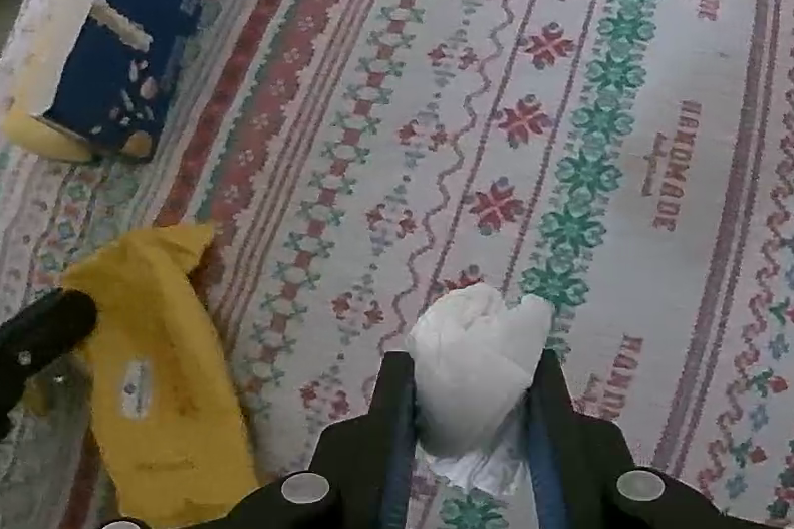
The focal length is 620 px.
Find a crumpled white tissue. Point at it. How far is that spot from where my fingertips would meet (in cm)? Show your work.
Where the fingertips would meet: pixel (474, 383), depth: about 12.9 cm
Crumpled white tissue: pixel (476, 381), depth: about 10.8 cm
Ahead = object depth - fingertip depth = 10.8 - 12.9 = -2.1 cm
Right of the fingertips: about 0.0 cm
Down from the fingertips: about -0.6 cm
Total distance = sqrt(ahead^2 + right^2 + down^2) = sqrt((-2.1)^2 + 0.0^2 + (-0.6)^2) = 2.2 cm
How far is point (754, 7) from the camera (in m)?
0.177
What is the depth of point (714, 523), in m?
0.068
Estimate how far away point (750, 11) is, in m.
0.177
